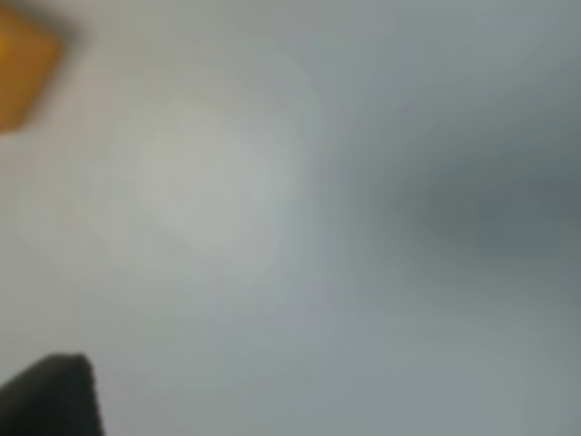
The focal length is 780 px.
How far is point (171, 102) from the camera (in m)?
0.275
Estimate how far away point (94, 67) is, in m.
0.274
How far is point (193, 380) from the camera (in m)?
0.283
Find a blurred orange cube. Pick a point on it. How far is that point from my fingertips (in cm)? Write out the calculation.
Where the fingertips would meet: pixel (419, 387), depth ≈ 12.0 cm
Blurred orange cube: pixel (7, 63), depth ≈ 25.4 cm
Ahead = object depth - fingertip depth = 25.4 - 12.0 = 13.4 cm
Right of the fingertips ≈ -12.7 cm
Down from the fingertips ≈ -7.0 cm
Total distance = sqrt(ahead^2 + right^2 + down^2) = sqrt(13.4^2 + (-12.7)^2 + (-7.0)^2) = 19.7 cm
